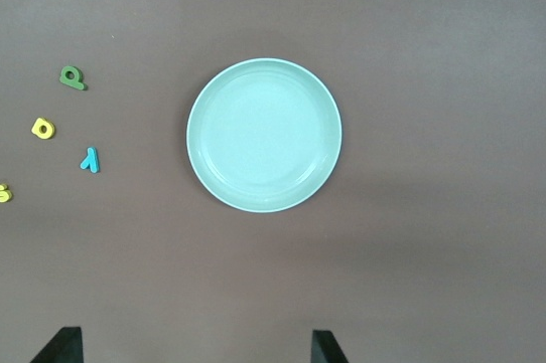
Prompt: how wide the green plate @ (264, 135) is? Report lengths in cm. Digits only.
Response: 19.9

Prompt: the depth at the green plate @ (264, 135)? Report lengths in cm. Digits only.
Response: 52.0

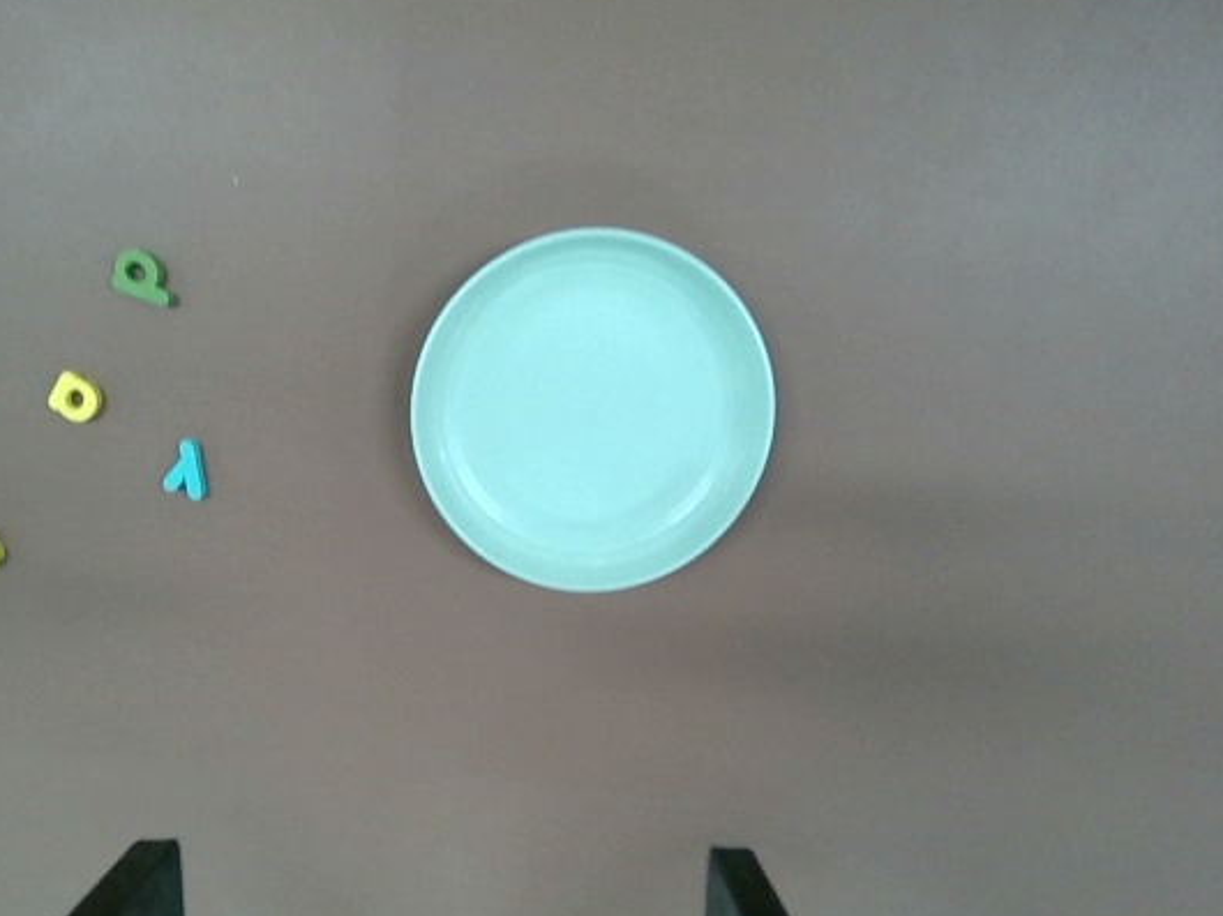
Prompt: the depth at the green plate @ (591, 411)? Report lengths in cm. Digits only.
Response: 50.8

